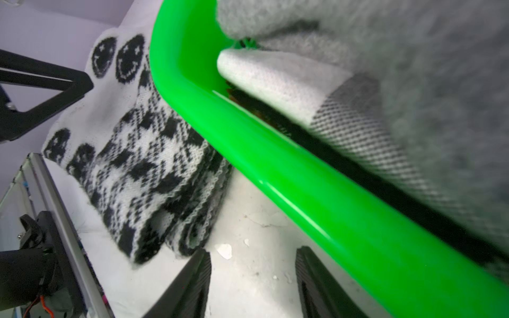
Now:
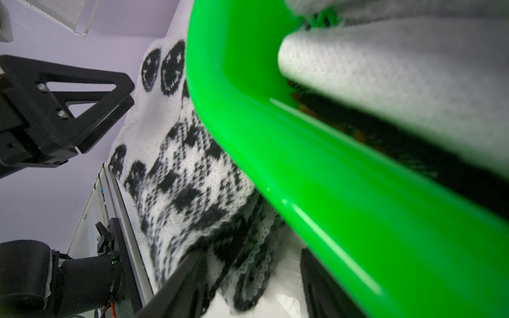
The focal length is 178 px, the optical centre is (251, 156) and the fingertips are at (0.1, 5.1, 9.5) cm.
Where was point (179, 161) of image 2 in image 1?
[133, 141]
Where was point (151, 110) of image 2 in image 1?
[103, 96]
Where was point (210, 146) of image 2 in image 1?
[165, 128]
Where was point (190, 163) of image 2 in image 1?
[145, 142]
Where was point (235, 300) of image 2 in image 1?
[179, 244]
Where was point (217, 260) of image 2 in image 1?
[168, 214]
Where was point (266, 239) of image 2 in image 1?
[207, 199]
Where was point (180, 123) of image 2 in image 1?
[135, 108]
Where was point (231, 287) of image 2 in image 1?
[178, 234]
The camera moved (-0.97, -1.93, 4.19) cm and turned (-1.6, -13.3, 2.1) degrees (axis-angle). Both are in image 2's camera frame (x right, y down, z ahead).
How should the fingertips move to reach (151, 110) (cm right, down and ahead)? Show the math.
Match in image 1: (103, 96)
Lens distortion: small
Corrected for the turn = (103, 96) rotated by (1.6, 13.3, -2.1) degrees = (160, 103)
Disparity in x = 160 − 151 = 9 px, too small to triangulate
Depth by eye ≈ 24.1 cm
Right of the camera ≈ -13.6 cm
Down from the camera ≈ -5.7 cm
From the fingertips = (right, down, depth) − fingertips = (-13.6, -5.7, 24.1) − (0.1, 5.1, 9.5) = (-13.7, -10.8, 14.6) cm
Between the fingers? no
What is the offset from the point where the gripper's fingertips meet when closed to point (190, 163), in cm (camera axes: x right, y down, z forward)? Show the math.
Match in image 1: (145, 142)
Lens distortion: small, but non-square pixels can throw off triangulation
Depth by eye ≈ 14.3 cm
Right of the camera = (x − centre x) × depth / focal length = (190 − 251) × 14.3 / 178 = -4.9 cm
Down from the camera = (y − centre y) × depth / focal length = (163 − 156) × 14.3 / 178 = 0.6 cm
From the fingertips = (right, down, depth) − fingertips = (-4.9, 0.6, 14.3) − (0.1, 5.1, 9.5) = (-5.0, -4.5, 4.8) cm
Between the fingers? no
